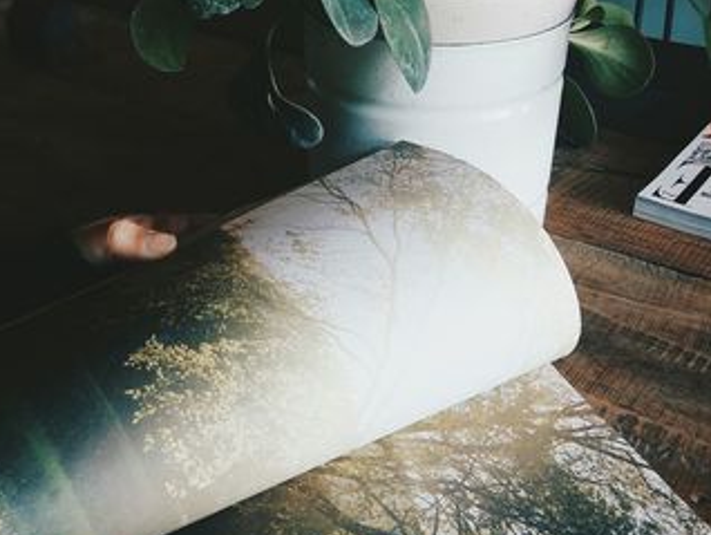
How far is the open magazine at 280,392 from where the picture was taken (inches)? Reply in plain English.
Depth: 22.9 inches.
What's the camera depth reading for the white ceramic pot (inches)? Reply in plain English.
Depth: 26.5 inches.
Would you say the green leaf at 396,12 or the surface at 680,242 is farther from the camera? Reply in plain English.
The surface at 680,242 sits farther back.
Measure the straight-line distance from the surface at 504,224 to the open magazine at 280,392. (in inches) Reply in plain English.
I get 5.6 inches.
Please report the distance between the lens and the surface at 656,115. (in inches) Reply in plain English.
35.0 inches from the camera.
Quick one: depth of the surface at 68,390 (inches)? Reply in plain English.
Approximately 22.2 inches.
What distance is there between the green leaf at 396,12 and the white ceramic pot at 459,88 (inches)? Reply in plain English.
Roughly 2.6 inches in a straight line.
